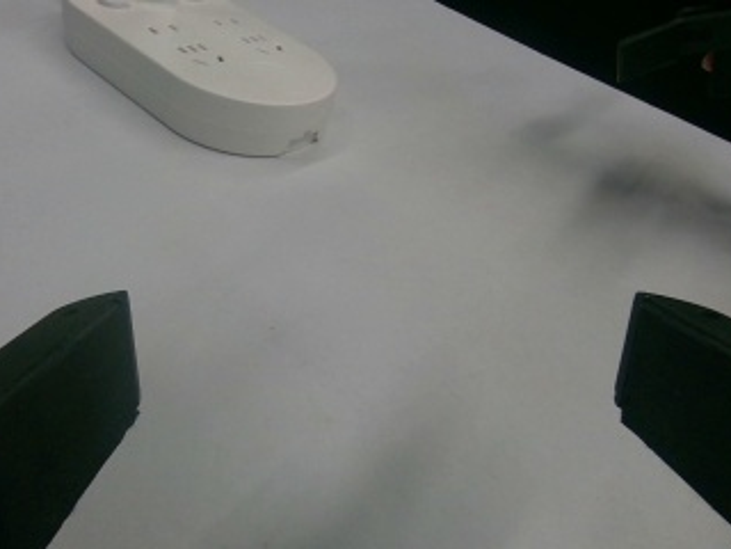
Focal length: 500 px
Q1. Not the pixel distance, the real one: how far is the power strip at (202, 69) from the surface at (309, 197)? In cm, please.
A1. Approximately 8.3 cm.

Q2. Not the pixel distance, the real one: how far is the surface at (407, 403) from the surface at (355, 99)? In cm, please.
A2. Approximately 23.2 cm.

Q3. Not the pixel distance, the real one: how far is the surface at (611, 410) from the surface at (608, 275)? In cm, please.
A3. Approximately 9.5 cm.

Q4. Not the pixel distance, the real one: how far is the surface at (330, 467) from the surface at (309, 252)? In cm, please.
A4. Approximately 9.5 cm.

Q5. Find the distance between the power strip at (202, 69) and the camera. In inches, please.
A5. Approximately 9.4 in.

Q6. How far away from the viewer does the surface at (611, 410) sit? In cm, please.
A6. Approximately 20.4 cm.

